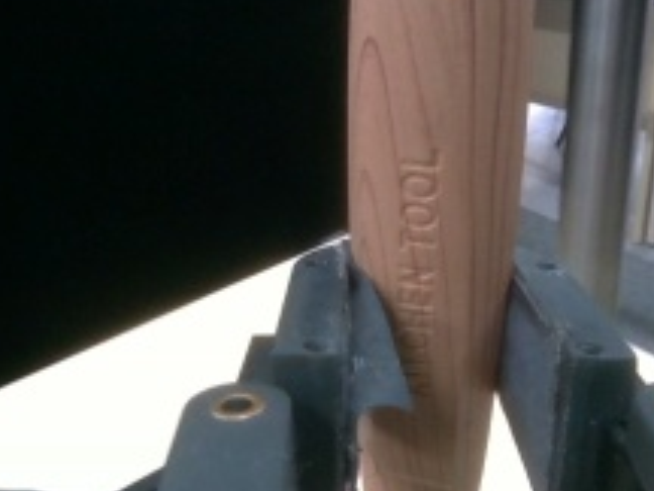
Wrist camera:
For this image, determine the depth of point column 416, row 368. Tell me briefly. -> Around 89 mm.
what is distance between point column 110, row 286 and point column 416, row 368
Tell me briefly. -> approx 860 mm
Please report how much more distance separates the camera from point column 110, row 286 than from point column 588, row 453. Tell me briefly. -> Close to 822 mm.
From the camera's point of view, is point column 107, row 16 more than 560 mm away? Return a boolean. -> true
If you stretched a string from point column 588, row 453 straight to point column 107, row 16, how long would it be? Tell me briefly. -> Looks like 815 mm.
